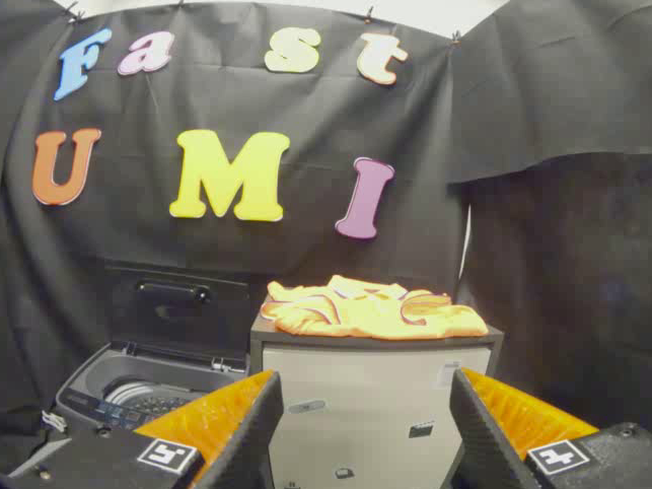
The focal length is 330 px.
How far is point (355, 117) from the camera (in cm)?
100.2
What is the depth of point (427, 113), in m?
1.076
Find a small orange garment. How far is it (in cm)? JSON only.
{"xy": [335, 321], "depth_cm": 43.3}
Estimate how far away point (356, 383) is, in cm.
43.3
